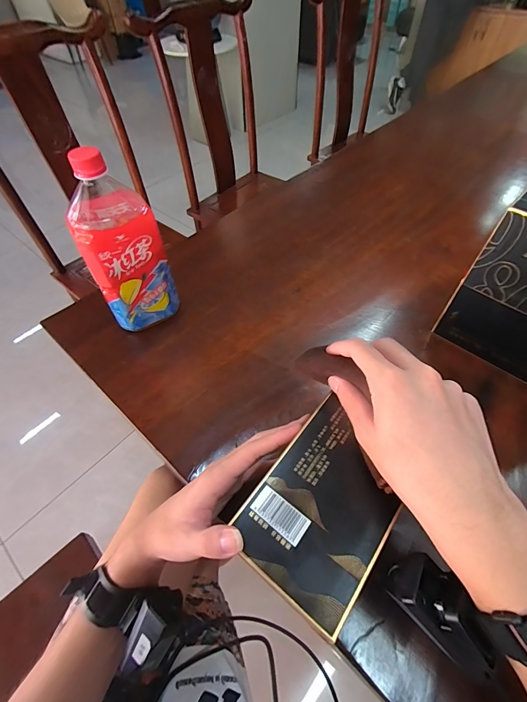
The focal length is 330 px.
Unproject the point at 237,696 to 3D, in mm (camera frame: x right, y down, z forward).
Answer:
(-33, 433, 411)

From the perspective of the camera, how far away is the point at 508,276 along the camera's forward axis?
339mm

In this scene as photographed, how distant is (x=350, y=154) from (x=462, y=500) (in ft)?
2.831

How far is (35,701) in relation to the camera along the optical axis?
0.279 metres

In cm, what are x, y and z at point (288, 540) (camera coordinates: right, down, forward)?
(1.7, 13.2, 22.9)

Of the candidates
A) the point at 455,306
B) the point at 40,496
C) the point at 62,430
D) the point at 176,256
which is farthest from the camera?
the point at 62,430

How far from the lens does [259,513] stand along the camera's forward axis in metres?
0.239

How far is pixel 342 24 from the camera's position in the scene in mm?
1377

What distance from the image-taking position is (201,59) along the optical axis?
1.117m

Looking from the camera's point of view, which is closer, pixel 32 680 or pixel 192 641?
pixel 32 680

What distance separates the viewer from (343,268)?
0.542 meters

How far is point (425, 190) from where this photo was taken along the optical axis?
0.700 meters

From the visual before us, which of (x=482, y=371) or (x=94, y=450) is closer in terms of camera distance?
(x=482, y=371)

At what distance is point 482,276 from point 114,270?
16.20 inches

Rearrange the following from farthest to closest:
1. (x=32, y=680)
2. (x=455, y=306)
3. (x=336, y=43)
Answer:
(x=336, y=43), (x=455, y=306), (x=32, y=680)

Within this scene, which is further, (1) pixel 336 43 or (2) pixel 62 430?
(1) pixel 336 43

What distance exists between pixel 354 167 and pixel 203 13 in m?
0.830

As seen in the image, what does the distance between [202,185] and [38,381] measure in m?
1.950

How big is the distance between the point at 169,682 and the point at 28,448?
1.097m

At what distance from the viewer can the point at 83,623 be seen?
0.939ft

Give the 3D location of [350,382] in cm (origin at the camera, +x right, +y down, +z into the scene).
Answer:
(7.1, 2.6, 26.7)

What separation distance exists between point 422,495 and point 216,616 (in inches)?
16.60

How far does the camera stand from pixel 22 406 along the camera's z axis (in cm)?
128.9
